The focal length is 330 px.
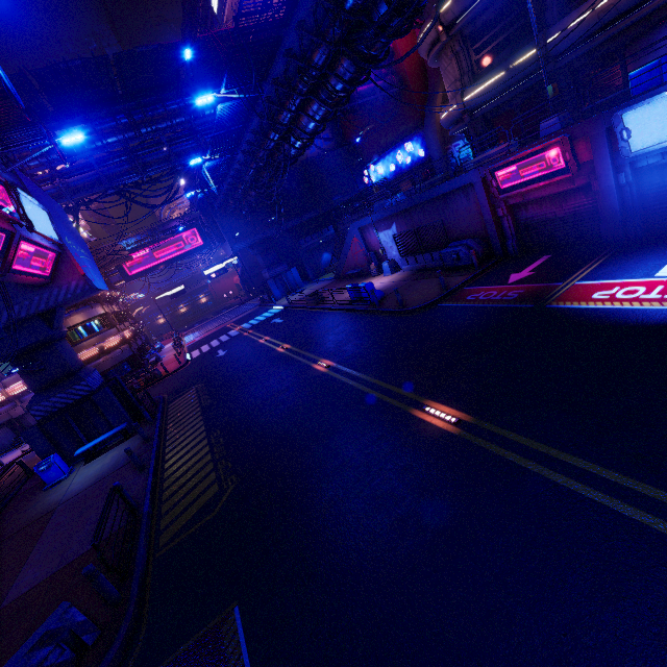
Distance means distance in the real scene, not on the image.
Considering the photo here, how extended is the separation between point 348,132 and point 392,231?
26.3 m

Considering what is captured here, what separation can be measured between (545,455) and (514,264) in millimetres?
12735

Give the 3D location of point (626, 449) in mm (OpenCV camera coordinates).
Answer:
(4955, 1963, 5633)

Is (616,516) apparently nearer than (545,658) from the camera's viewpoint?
No

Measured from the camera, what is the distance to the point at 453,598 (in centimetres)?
477

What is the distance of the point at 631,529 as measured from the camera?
15.1 ft

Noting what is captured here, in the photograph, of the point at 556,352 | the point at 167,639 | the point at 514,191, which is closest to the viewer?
the point at 167,639

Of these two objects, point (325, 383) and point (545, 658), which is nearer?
point (545, 658)

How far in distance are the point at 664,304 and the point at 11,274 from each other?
66.7 feet

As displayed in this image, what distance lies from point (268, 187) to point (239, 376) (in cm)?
1752

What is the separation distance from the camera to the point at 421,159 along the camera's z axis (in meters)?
35.0

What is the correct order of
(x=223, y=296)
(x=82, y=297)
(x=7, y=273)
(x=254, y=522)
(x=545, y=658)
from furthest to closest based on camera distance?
(x=223, y=296), (x=82, y=297), (x=7, y=273), (x=254, y=522), (x=545, y=658)

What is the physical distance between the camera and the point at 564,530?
494cm

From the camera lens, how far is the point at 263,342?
24.8 meters

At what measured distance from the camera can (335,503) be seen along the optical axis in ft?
24.1

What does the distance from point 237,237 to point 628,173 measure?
32.8 m

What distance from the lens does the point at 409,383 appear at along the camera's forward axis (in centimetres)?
1062

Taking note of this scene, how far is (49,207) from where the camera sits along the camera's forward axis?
17312 mm

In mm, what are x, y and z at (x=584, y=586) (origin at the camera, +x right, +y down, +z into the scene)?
(3212, 3238, 4273)

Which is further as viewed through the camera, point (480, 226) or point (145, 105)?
point (145, 105)

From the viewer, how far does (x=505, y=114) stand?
20.2 metres

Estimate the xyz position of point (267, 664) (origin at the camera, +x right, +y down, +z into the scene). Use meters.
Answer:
(-1.00, 5.00, 5.04)

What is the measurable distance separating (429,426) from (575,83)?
1971cm
